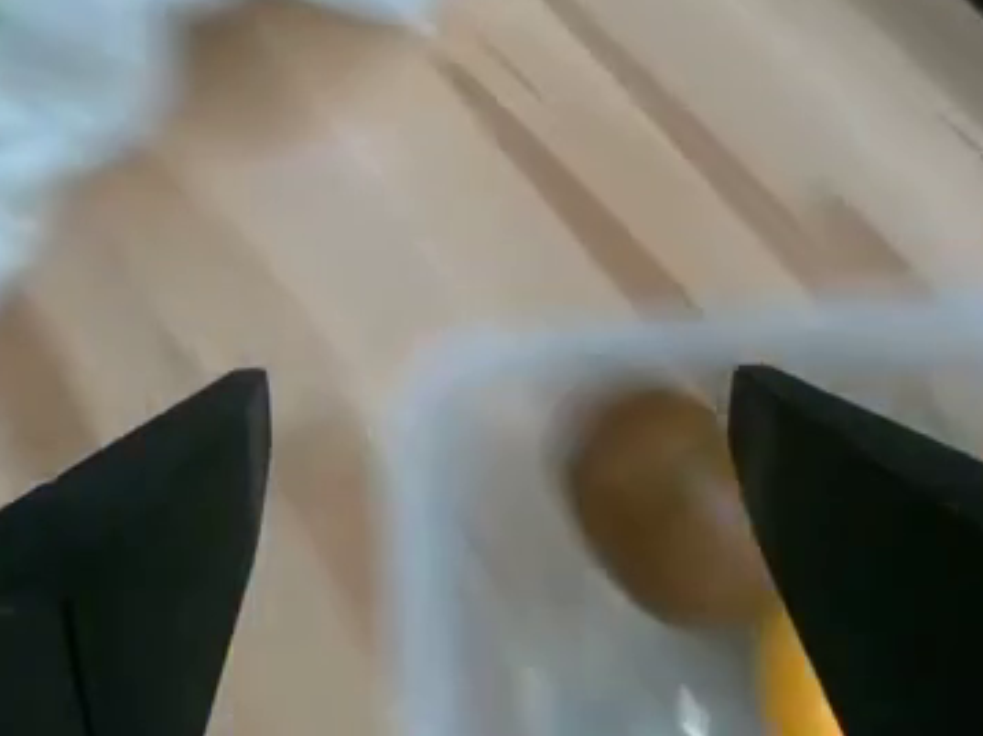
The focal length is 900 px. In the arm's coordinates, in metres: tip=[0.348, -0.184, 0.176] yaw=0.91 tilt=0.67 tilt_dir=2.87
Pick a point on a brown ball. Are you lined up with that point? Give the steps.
Brown ball: pixel (663, 498)
Going straight down, the gripper lands at: (612, 444)
Error right in the picture ~ 0.012 m
Error up in the picture ~ -0.014 m
Picture right, in the arm's axes = (cos(yaw), sin(yaw)) = (cos(0.91), sin(0.91)) = (0.614, 0.790)
Picture up, in the arm's axes = (-sin(yaw), cos(yaw)) = (-0.790, 0.614)
Move = error right * picture right + error up * picture up = 0.012 * (0.614, 0.790) + (-0.014) * (-0.790, 0.614) = (0.018, 0.001) m
Target = tip + move = (0.348, -0.184) + (0.018, 0.001) = (0.366, -0.183) m
Length of the move = sqrt(0.018**2 + 0.001**2) = 0.018 m
Lined up (within 0.02 m)? 0.018 < 0.02, so yes
